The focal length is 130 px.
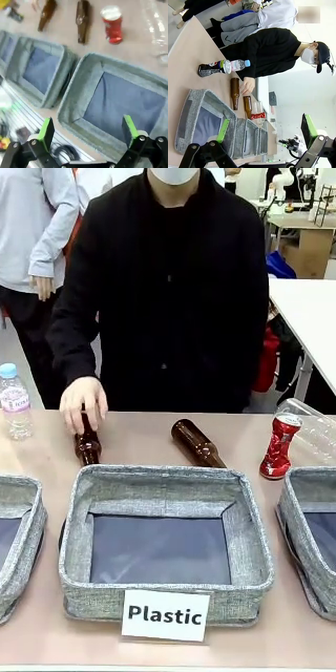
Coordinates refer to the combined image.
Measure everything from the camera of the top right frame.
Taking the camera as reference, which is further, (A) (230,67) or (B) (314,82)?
(B) (314,82)

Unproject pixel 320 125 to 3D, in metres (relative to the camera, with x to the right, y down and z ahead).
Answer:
(1.987, 1.193, 3.175)

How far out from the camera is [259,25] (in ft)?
3.954

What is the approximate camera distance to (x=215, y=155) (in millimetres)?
83

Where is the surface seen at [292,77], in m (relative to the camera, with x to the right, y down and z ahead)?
(0.861, -0.132, 2.631)

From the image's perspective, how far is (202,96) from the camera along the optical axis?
0.372 m

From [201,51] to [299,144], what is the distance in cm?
101.9

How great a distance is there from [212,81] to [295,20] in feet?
3.773

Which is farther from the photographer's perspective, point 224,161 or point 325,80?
point 325,80

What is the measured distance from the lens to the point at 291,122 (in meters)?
3.505

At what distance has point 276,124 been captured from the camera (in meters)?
3.627

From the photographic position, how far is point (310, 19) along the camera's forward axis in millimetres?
1192

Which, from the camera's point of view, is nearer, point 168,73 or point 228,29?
point 168,73

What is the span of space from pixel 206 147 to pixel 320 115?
392.6cm

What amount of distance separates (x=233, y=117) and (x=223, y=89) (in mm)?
166

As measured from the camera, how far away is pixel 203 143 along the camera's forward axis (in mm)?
440

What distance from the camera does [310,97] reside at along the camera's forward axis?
129.75 inches

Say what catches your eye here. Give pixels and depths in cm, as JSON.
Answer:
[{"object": "dark can", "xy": [211, 68], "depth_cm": 47.1}]
